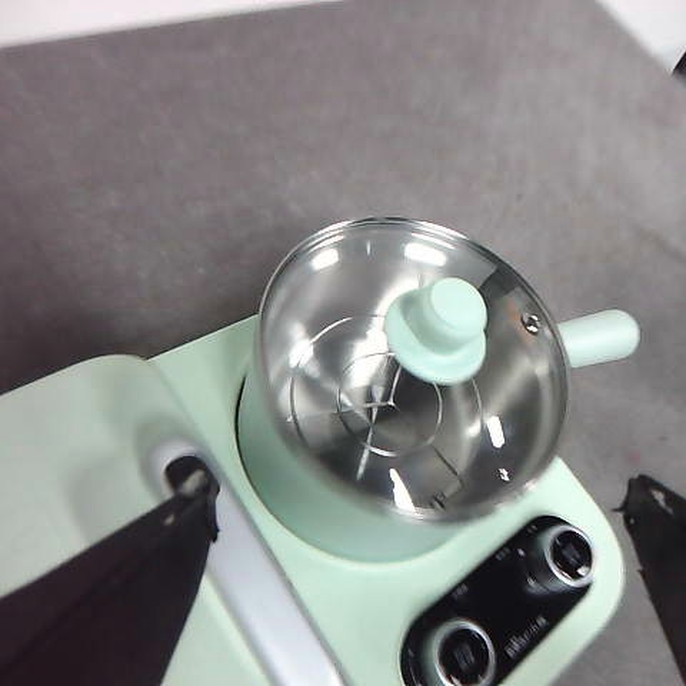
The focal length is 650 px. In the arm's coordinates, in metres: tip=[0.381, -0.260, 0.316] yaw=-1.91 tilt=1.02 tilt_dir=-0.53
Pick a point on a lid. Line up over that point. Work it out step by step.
Lid: at (413, 365)
Going straight down, the gripper lands at: (305, 659)
Offset right in the image ~ 0.029 m
Offset up in the image ~ 0.109 m
Image right, in the arm's axes = (cos(yaw), sin(yaw)) = (cos(-1.91), sin(-1.91)) = (-0.333, -0.943)
Image up, in the arm's axes = (-sin(yaw), cos(yaw)) = (0.943, -0.333)
Move = offset right * image right + offset up * image up = 0.029 * (-0.333, -0.943) + 0.109 * (0.943, -0.333) = (0.093, -0.064) m
Target = tip + move = (0.381, -0.260) + (0.093, -0.064) = (0.474, -0.324) m
Distance to move = sqrt(0.093**2 + (-0.064)**2) = 0.113 m
Lined up before moving (within 0.02 m)? 0.113 >= 0.02, so no
